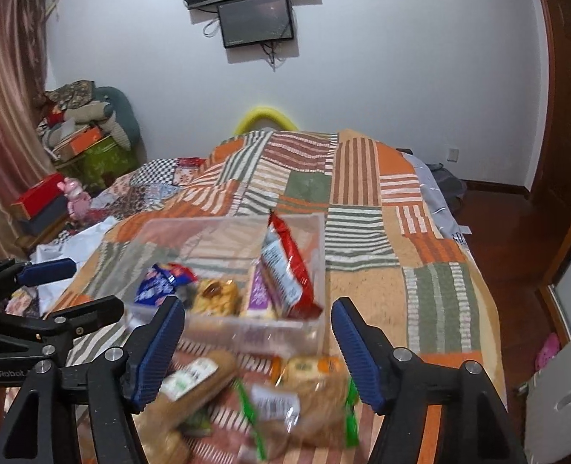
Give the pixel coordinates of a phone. I don't see a phone.
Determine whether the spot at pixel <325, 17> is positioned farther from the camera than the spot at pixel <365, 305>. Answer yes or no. Yes
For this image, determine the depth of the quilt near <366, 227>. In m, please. The camera is 0.534 m from the quilt near <366, 227>.
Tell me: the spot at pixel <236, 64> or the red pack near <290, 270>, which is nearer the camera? The red pack near <290, 270>.
